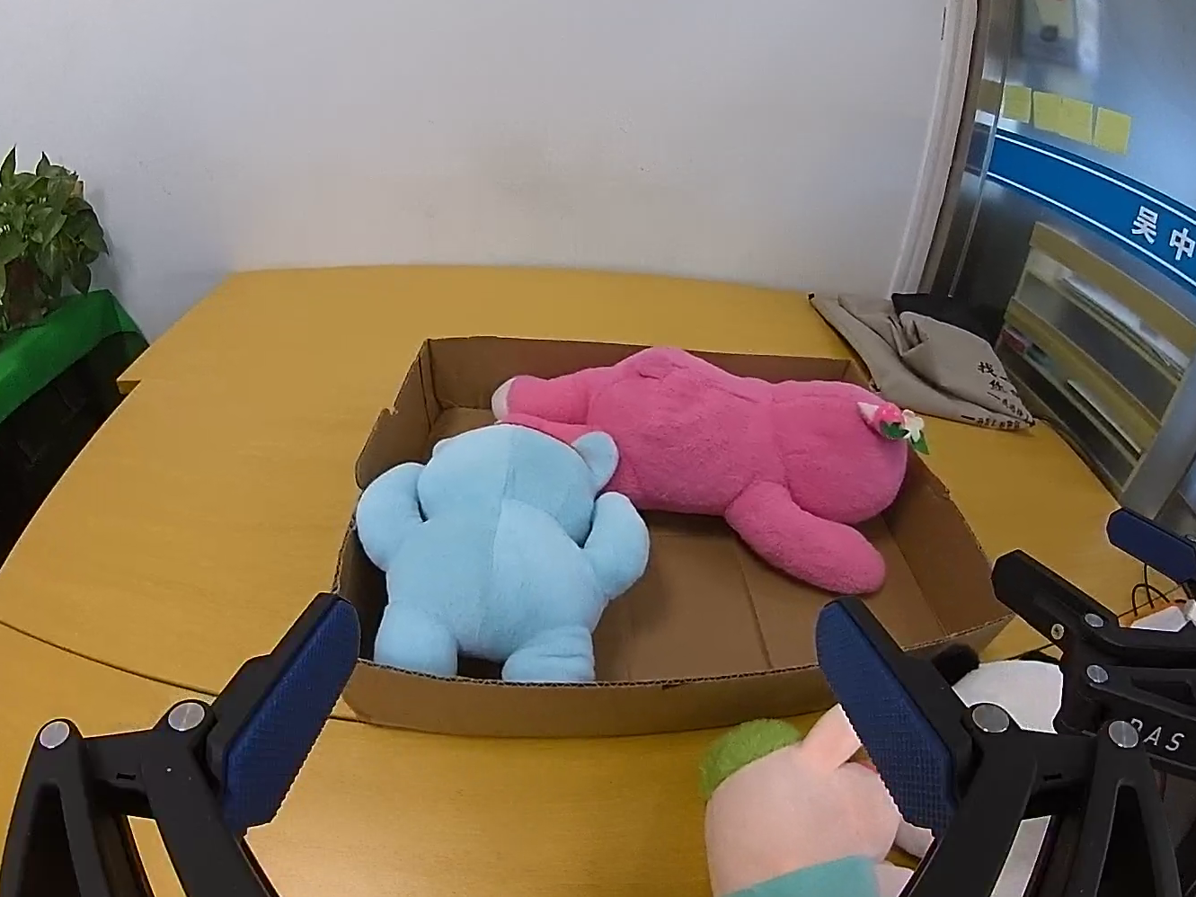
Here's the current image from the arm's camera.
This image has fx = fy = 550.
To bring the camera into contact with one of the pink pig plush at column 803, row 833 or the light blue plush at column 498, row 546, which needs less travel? The pink pig plush
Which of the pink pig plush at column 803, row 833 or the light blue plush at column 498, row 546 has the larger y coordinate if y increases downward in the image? The pink pig plush
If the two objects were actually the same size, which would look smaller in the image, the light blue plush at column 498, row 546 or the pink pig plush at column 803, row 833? The light blue plush
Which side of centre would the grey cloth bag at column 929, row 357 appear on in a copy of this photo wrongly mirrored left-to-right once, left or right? Left
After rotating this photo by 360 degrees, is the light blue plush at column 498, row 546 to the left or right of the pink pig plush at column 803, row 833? Left
